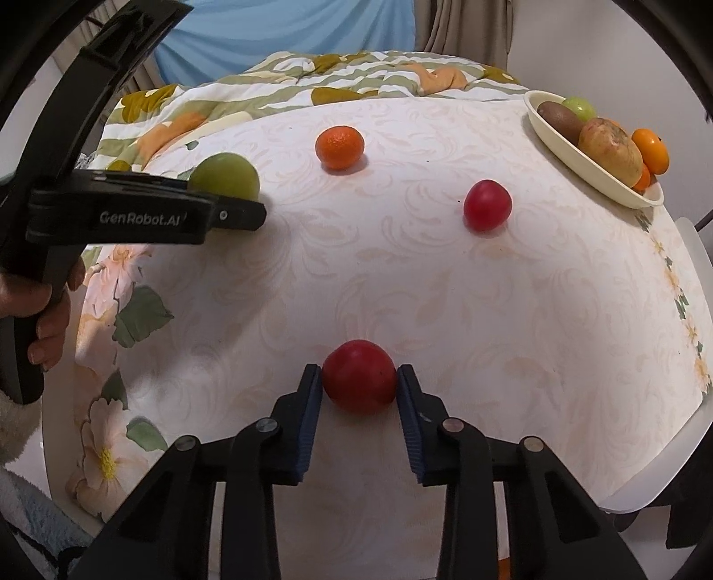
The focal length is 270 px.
Reading the photo left to right like a line of English text, do you come to the green apple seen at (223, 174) after or before the photo's centre?
before
To bring the red tomato seen at (357, 373) toward the green apple, should the gripper drag it leftward in the image?
yes
